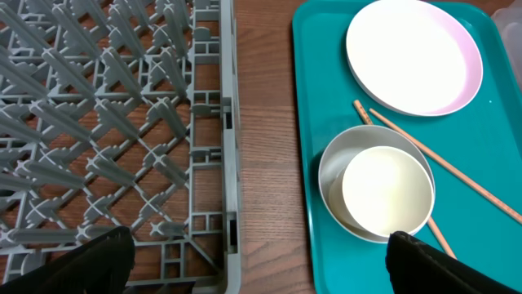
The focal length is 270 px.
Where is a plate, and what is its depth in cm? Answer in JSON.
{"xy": [412, 52], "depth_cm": 37.3}
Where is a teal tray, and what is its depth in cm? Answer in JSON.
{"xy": [310, 97], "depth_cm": 34.3}
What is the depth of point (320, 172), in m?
0.28
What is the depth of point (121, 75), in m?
0.26
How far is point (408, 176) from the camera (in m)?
0.22
